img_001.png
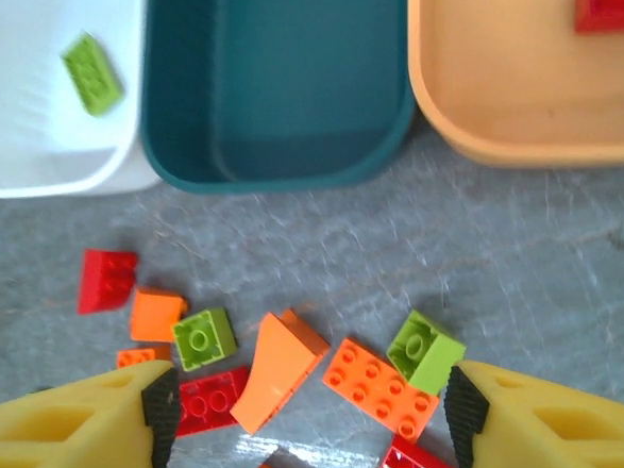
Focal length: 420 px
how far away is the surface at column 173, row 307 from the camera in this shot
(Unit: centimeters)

28.8

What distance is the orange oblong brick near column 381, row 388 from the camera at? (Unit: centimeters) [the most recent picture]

24.5

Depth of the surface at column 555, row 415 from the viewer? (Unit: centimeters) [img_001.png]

7.0

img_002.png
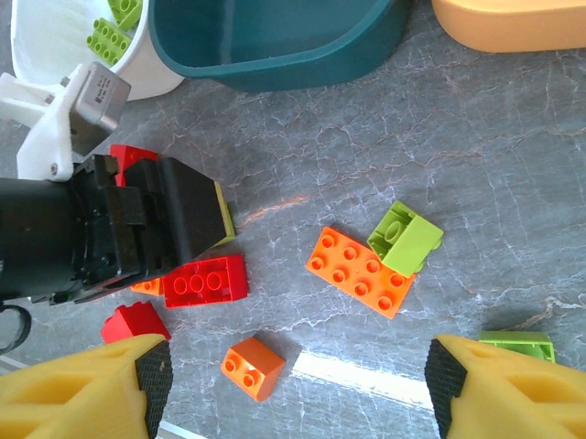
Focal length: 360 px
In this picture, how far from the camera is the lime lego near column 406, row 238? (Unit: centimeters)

18.6

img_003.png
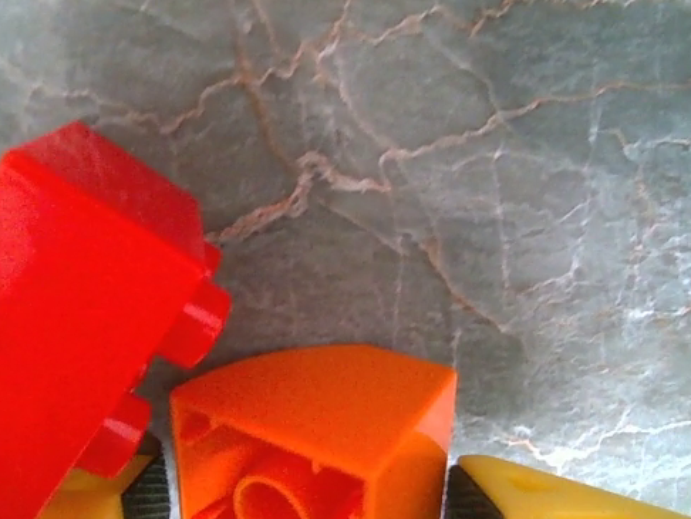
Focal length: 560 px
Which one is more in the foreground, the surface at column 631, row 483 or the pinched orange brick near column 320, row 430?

pinched orange brick near column 320, row 430

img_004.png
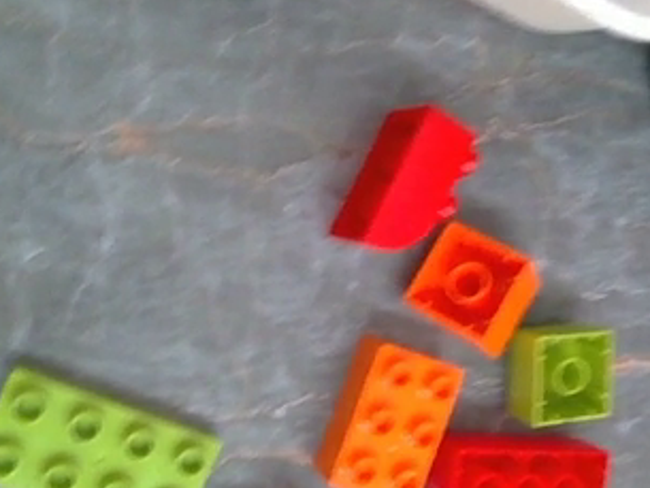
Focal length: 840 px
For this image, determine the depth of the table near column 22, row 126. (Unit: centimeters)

24.5

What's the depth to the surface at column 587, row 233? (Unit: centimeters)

30.9

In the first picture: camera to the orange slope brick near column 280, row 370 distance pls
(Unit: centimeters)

24.3

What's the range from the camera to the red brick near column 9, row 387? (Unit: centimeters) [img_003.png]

4.7

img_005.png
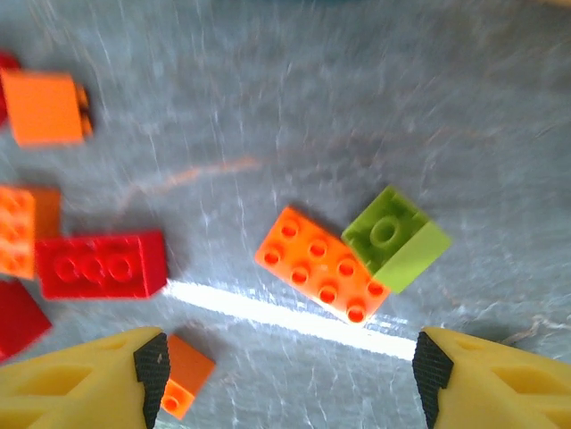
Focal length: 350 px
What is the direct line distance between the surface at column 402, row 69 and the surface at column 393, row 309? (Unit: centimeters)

11.5

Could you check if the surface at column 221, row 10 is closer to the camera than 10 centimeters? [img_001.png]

no

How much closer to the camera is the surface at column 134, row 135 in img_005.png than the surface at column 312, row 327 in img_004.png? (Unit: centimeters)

9.0

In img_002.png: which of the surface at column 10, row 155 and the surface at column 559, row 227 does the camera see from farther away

surface at column 10, row 155

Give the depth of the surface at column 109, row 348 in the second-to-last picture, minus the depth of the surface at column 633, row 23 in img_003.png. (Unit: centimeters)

17.0

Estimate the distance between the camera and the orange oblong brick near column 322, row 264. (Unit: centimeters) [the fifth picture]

16.7

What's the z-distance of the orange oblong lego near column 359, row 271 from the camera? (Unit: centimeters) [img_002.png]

22.1

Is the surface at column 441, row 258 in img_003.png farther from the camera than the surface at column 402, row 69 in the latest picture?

no

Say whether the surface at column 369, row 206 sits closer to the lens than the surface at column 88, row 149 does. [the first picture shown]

yes

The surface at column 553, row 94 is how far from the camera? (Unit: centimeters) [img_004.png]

30.0

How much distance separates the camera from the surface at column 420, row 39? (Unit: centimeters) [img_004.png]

28.1

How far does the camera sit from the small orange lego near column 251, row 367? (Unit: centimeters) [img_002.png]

23.0

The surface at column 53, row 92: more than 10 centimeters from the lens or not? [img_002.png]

yes

